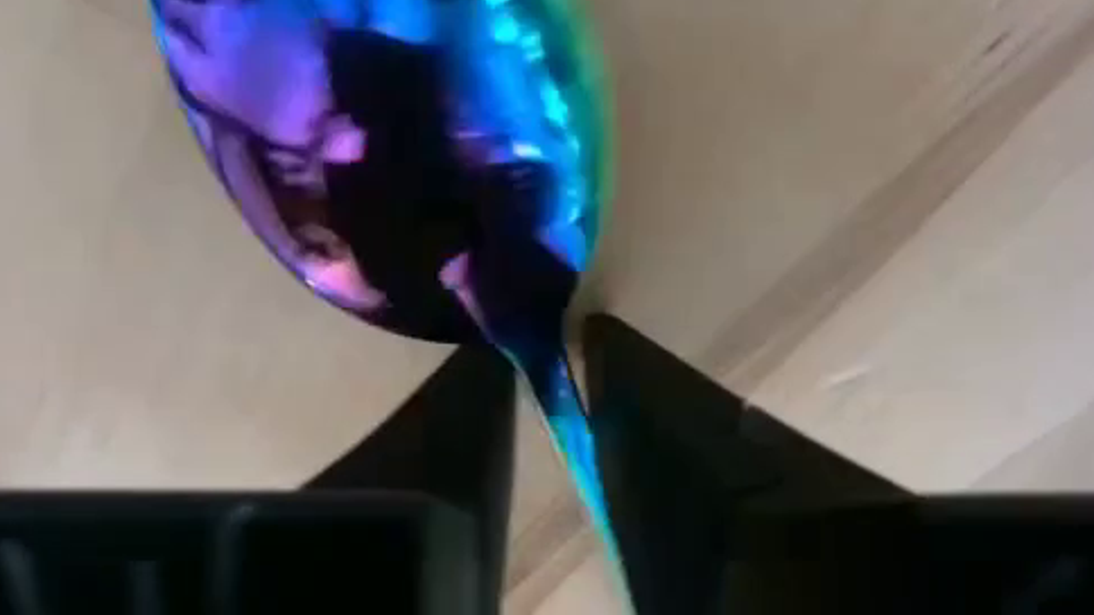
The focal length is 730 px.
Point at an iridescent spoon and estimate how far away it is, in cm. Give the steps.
Position in the image: (371, 96)
Opposite edges: (260, 236), (598, 96)
Size in pixels = sqrt((598 - 260)^2 + (236 - 96)^2) = 366 px
True size ≈ 4.6 cm
Distance from the camera = focal length * true size / size in pixels = 730 * 4.6 / 366 = 9.2 cm
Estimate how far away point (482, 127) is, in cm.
8.7
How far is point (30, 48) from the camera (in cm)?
8.5
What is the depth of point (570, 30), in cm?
8.4
